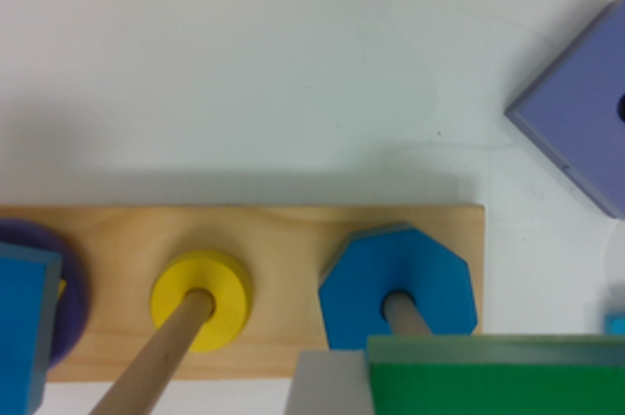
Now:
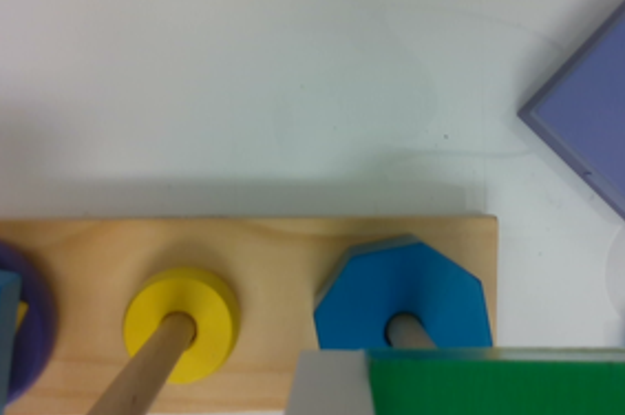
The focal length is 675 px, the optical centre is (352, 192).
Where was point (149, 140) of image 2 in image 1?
[171, 135]
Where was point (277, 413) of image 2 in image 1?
[285, 381]
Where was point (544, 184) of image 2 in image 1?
[528, 176]
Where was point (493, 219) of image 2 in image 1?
[480, 208]
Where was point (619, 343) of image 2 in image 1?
[597, 323]
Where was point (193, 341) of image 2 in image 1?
[211, 314]
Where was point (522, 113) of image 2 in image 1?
[508, 112]
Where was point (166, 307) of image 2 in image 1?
[188, 285]
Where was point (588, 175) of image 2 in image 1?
[568, 169]
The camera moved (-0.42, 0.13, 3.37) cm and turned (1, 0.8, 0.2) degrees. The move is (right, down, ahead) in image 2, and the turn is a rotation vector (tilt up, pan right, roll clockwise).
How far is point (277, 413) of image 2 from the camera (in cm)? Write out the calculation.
Match in image 1: (285, 381)
Lens distortion: small
With the camera's turn undone = (285, 381) rotated by (-1, -0.8, -0.2) degrees = (276, 394)
Disparity in y = 394 − 413 = -19 px
Pixels from centre = 394 − 192 = 202 px
Depth = (focal length × move down − pixels from centre × move ahead) ÷ disparity = (675 × 0.13 − 202 × 3.37) ÷ (-19) = (87.75 − 680.74) ÷ (-19) = -592.99 ÷ (-19) = 31.2 cm
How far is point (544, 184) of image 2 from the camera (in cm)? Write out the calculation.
Match in image 1: (528, 176)
Lens distortion: small
With the camera's turn undone = (528, 176) rotated by (-1, -0.8, -0.2) degrees = (518, 187)
Disparity in x = 518 − 544 = -26 px
Pixels from centre = 518 − 352 = 166 px
Depth = (focal length × move right − pixels from centre × move ahead) ÷ disparity = (675 × (-0.42) − 166 × 3.37) ÷ (-26) = (-283.5 − 559.42) ÷ (-26) = -842.92 ÷ (-26) = 32.4 cm
